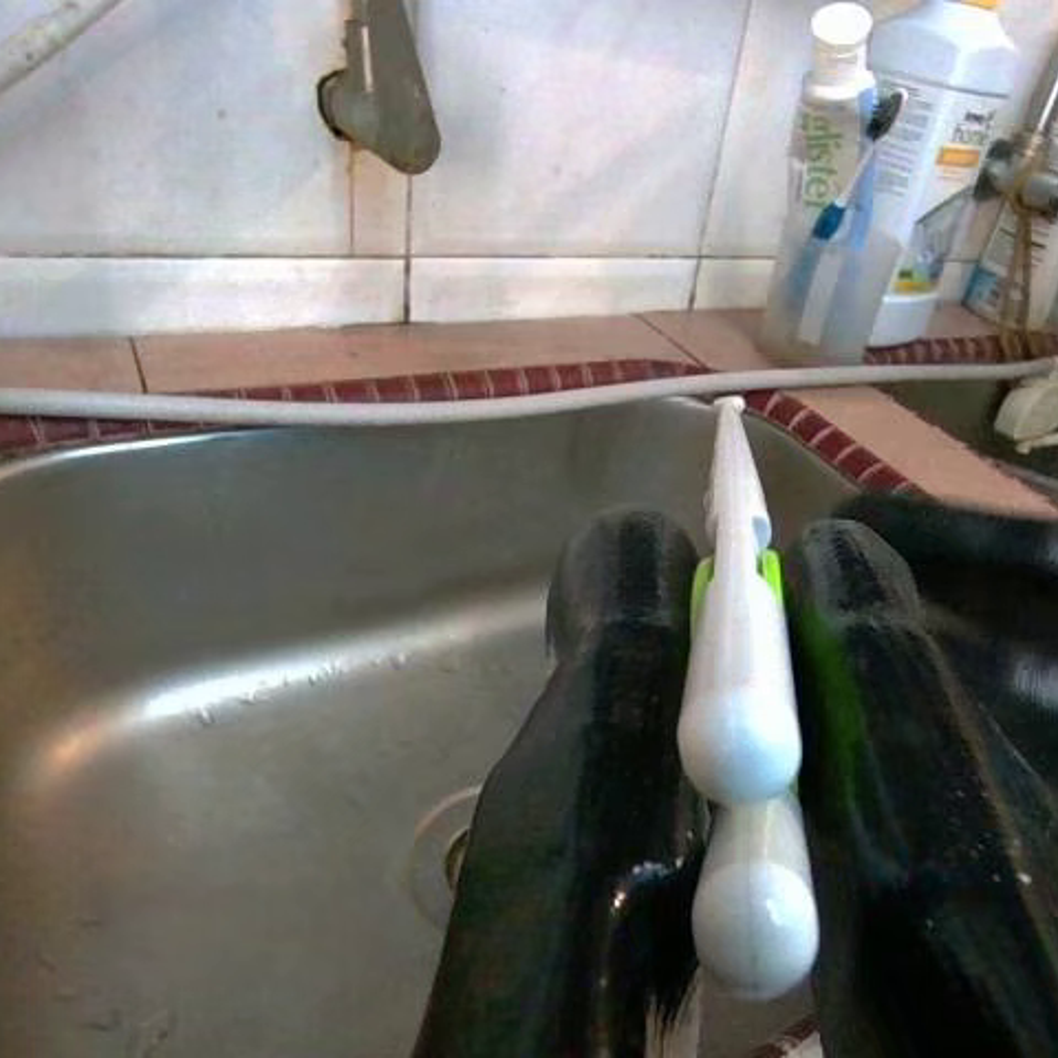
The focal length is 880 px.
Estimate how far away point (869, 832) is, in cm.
6.2
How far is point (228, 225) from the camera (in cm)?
42.0
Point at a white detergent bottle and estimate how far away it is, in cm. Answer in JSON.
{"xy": [948, 54], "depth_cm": 50.9}
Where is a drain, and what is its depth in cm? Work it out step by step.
Pixel: (444, 832)
Edges: (422, 913), (452, 793)
Span in pixels = sqrt((452 - 422)**2 + (913 - 793)**2) = 124 px
True span ~ 5.9 cm
Depth = focal length * true span / span in pixels = 880 * 5.9 / 124 = 41.9 cm
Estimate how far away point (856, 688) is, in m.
0.071
